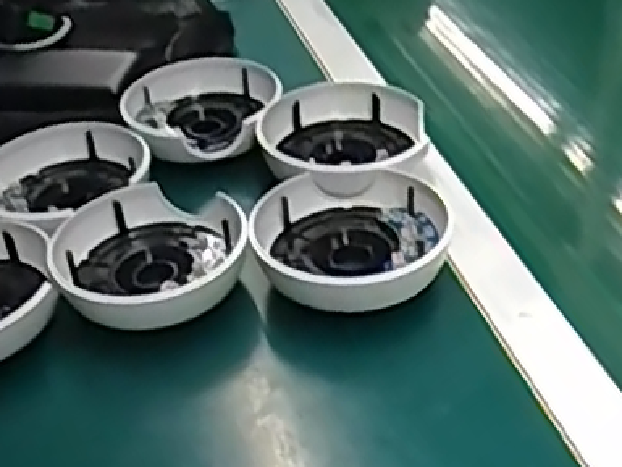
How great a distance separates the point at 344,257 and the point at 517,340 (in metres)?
0.120

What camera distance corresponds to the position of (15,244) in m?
0.597

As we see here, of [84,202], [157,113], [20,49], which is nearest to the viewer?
[84,202]

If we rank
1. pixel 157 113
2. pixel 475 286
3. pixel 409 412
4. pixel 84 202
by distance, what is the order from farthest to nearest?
pixel 157 113
pixel 84 202
pixel 475 286
pixel 409 412

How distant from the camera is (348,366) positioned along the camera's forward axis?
1.770 ft

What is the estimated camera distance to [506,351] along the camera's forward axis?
1.706 ft

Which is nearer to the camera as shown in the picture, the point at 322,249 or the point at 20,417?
the point at 20,417

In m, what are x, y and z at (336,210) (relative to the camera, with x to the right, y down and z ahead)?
(0.016, -0.014, 0.627)

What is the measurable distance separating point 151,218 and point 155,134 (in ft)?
0.311

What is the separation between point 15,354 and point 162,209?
14.2 centimetres

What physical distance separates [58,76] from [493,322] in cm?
44.3

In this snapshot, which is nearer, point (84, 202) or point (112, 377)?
point (112, 377)

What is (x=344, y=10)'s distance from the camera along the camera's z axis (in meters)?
1.112

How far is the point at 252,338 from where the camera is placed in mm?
583

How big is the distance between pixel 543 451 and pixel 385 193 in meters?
0.219

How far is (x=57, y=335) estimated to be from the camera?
1.807 feet

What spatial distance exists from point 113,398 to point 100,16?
21.22 inches

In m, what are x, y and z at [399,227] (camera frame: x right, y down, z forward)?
(0.054, -0.004, 0.602)

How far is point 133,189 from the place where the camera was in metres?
0.621

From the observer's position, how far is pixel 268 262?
0.565 m

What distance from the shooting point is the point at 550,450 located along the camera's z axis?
47.3 cm

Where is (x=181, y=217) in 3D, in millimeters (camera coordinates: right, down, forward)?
(-83, -10, 626)

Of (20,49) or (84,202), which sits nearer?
(84,202)
